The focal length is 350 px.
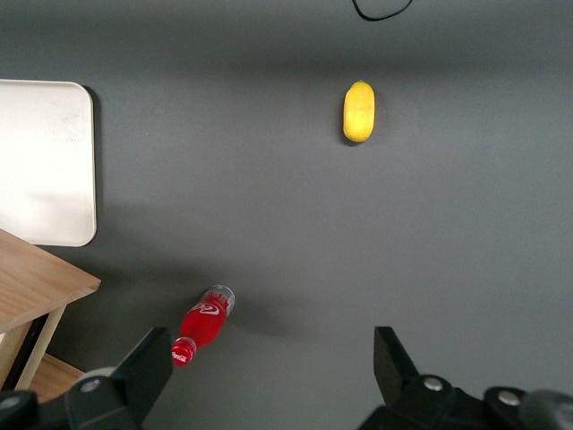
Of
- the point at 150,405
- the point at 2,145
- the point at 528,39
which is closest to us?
the point at 150,405

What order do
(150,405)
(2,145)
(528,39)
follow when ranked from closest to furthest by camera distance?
1. (150,405)
2. (528,39)
3. (2,145)

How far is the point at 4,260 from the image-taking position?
0.348m

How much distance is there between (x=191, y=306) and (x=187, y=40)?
0.437m

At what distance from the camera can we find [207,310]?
49.0 cm

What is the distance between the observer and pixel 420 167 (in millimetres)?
554

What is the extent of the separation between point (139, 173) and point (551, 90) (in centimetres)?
67.1

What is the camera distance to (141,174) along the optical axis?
1.862 feet

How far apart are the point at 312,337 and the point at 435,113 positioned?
0.422 meters

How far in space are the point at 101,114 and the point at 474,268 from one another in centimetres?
66.4

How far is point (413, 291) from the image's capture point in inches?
22.87

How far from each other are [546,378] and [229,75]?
0.743 meters

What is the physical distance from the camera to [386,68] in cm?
53.6

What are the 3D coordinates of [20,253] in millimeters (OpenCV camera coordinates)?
(-294, 41, 371)

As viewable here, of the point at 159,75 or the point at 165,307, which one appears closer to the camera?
the point at 159,75

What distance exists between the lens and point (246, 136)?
555 mm

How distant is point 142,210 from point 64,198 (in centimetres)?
13.3

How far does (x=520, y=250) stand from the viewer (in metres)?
0.568

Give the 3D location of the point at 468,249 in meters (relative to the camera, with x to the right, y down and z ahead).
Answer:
(0.295, 0.056, 0.569)

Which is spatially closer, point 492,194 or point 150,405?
point 150,405

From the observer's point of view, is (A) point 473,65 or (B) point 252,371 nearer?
(A) point 473,65

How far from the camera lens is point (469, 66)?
53.3 cm

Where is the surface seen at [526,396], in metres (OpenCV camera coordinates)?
(0.062, 0.047, 0.090)
